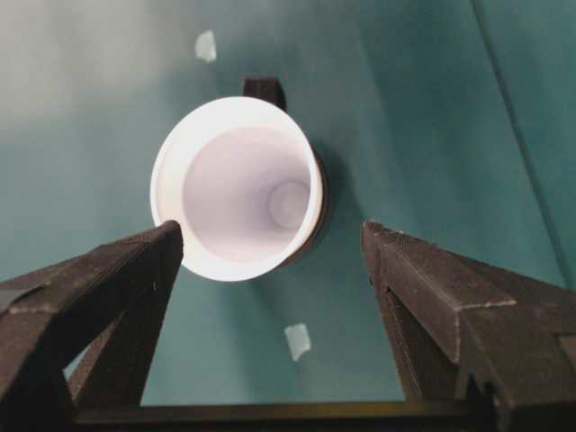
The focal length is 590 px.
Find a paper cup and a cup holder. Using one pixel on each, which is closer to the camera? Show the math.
Paper cup: pixel (238, 189), depth ≈ 30.6 cm
Cup holder: pixel (316, 202), depth ≈ 24.9 cm
Depths: 24.9 < 30.6
Answer: cup holder
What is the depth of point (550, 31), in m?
0.326
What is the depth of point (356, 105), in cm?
33.7
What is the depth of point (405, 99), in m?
0.334
